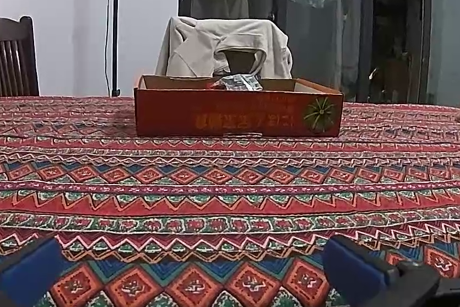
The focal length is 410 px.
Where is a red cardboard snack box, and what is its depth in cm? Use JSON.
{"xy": [170, 107], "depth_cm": 59.9}
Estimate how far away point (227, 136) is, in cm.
61.4
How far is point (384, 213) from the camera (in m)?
0.344
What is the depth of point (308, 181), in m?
0.431
